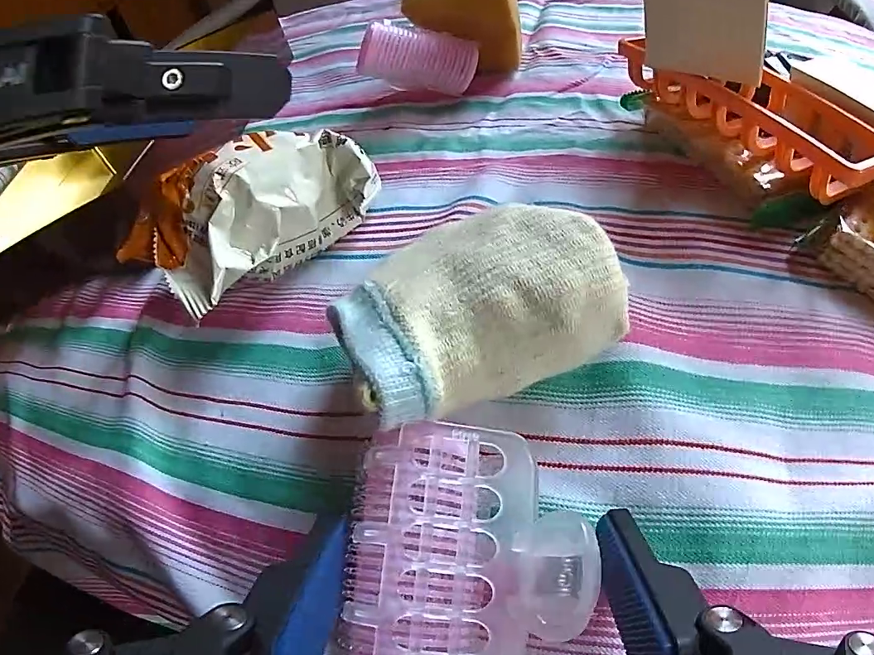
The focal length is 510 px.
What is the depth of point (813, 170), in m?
0.139
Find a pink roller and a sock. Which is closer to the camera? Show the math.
Pink roller: pixel (413, 58), depth ≈ 22.8 cm
Sock: pixel (509, 297), depth ≈ 11.8 cm
Compare the depths: 11.8 < 22.8
Closer: sock
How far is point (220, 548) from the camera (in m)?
0.140
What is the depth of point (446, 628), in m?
0.103
